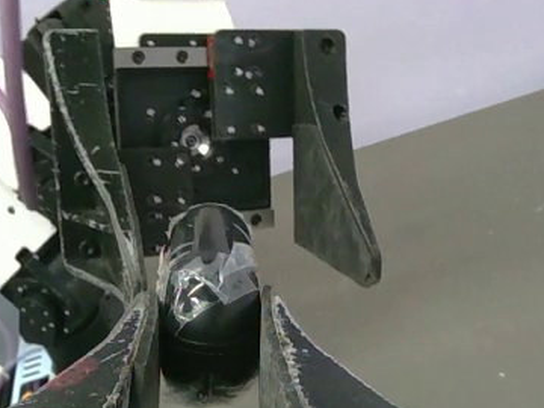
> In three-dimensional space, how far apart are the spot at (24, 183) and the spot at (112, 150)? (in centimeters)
18.2 centimeters
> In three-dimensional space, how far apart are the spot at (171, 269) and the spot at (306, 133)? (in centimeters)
14.2 centimeters
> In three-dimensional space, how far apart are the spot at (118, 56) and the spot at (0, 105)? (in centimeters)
16.3 centimeters
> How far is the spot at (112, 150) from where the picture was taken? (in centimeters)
22.5 centimeters
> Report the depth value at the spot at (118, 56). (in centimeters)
25.6 centimeters
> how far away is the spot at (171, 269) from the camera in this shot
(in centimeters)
13.7 centimeters
